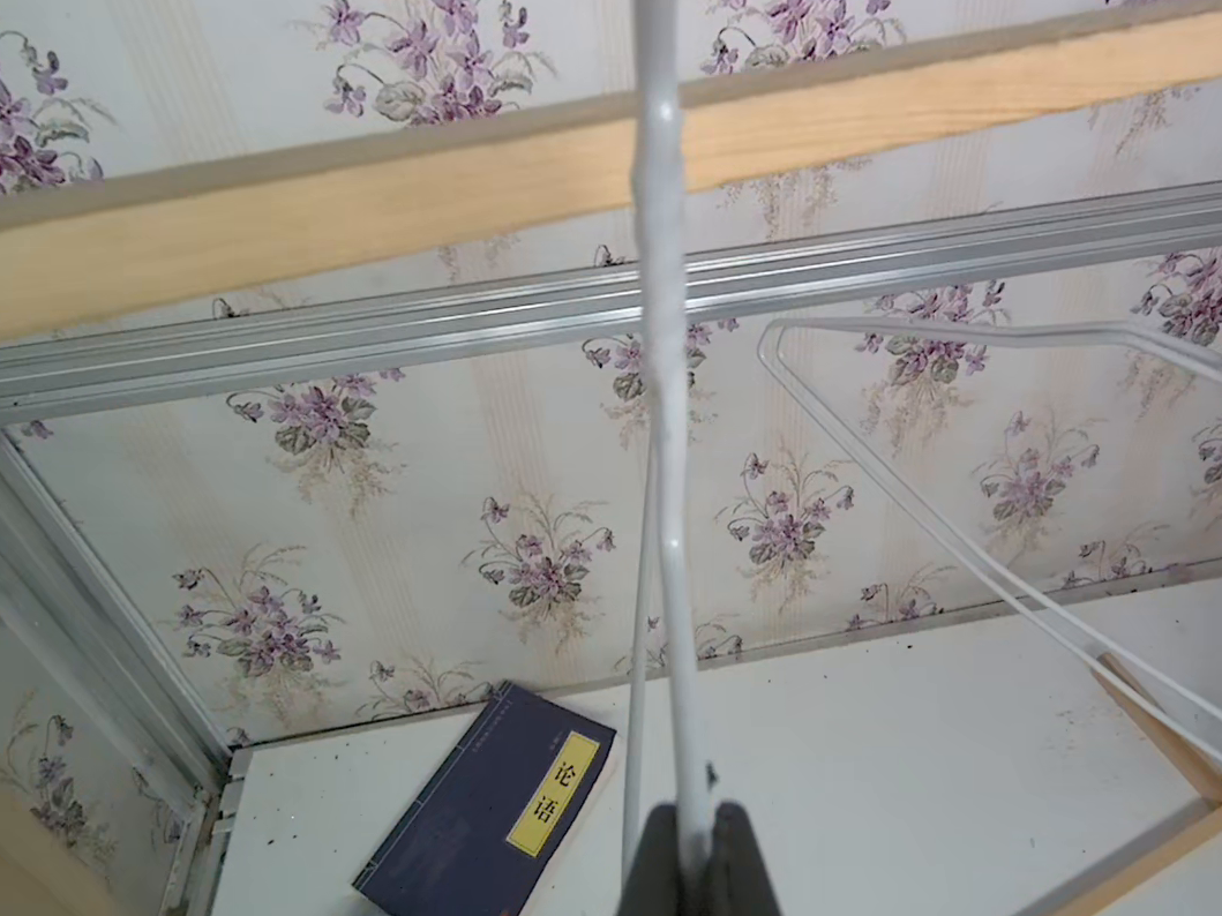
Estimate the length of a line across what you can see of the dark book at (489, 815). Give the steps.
Real span: about 12.0 cm
Opposite edges: (431, 777), (551, 857)
Span in the image = sqrt((551 - 431)^2 + (857 - 777)^2) = 144 px
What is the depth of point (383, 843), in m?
0.602
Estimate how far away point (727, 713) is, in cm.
68.5
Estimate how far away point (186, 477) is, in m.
0.539
